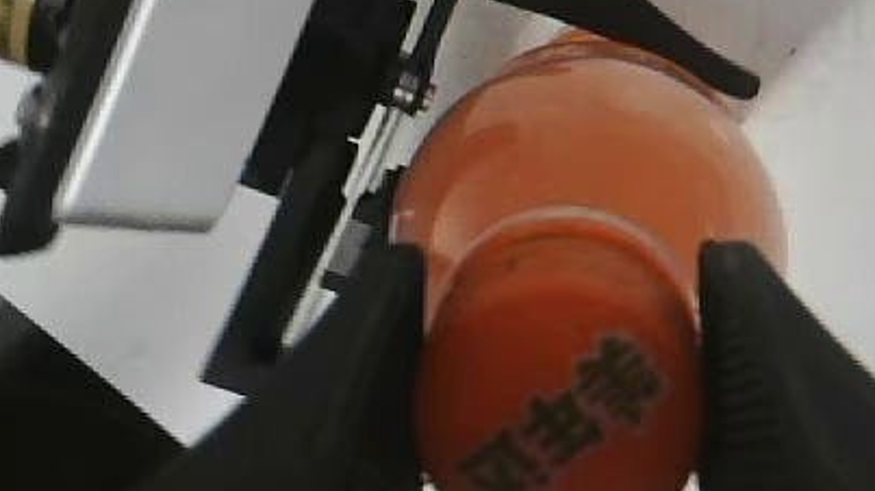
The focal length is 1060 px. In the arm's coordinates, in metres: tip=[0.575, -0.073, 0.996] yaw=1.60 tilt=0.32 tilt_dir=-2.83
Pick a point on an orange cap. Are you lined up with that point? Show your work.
Orange cap: pixel (561, 411)
Where the gripper would land: (565, 328)
Offset right in the image ~ 0.001 m
Offset up in the image ~ -0.001 m
Image right, in the arm's axes = (cos(yaw), sin(yaw)) = (cos(1.60), sin(1.60)) = (-0.029, 1.000)
Image up, in the arm's axes = (-sin(yaw), cos(yaw)) = (-1.000, -0.029)
Move = offset right * image right + offset up * image up = 0.001 * (-0.029, 1.000) + (-0.001) * (-1.000, -0.029) = (0.001, 0.001) m
New position = tip + move = (0.575, -0.073) + (0.001, 0.001) = (0.576, -0.072) m
Length of the move = sqrt(0.001**2 + 0.001**2) = 0.001 m
Lined up (within 0.02 m)? 0.001 < 0.02, so yes
